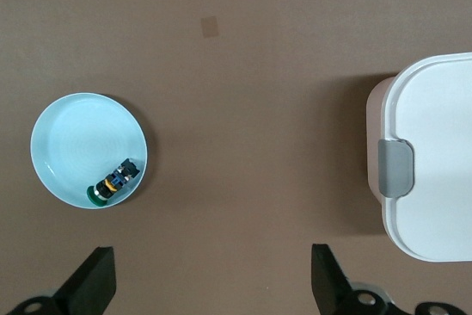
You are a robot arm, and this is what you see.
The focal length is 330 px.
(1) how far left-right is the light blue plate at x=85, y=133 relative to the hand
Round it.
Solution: left: 9 inches
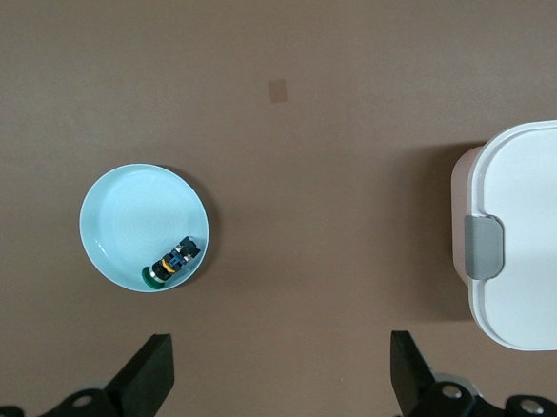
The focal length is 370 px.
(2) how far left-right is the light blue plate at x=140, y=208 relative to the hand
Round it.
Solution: left: 9 inches
